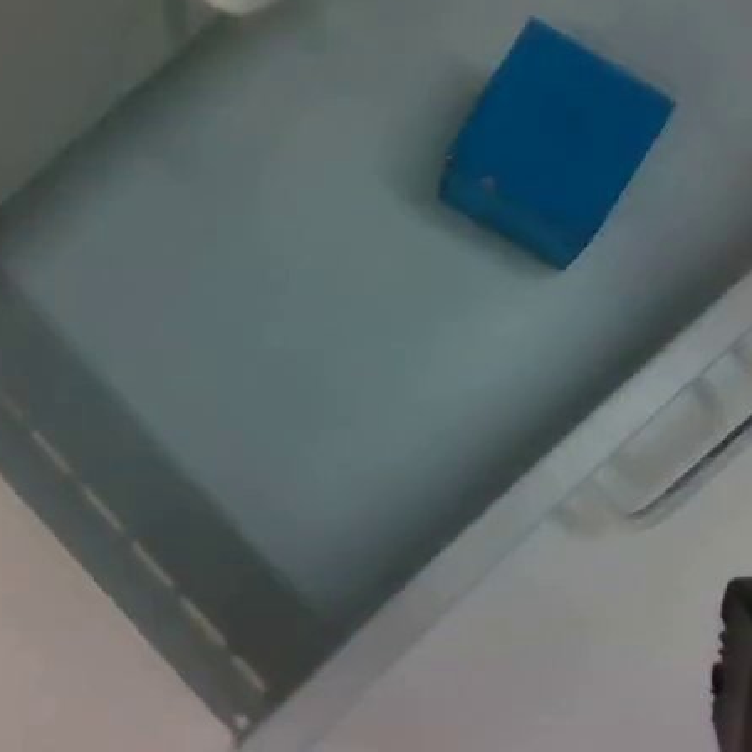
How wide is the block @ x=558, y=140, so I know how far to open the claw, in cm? 5.0cm, roughly.
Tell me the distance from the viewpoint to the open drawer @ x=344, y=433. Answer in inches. 13.4in, roughly.
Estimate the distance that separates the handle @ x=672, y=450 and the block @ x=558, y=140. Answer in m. Roughly 0.109m in a straight line.
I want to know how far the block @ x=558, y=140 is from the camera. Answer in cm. Roughly 30.5cm from the viewpoint.
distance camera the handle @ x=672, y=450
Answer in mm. The handle @ x=672, y=450 sits about 339mm away.
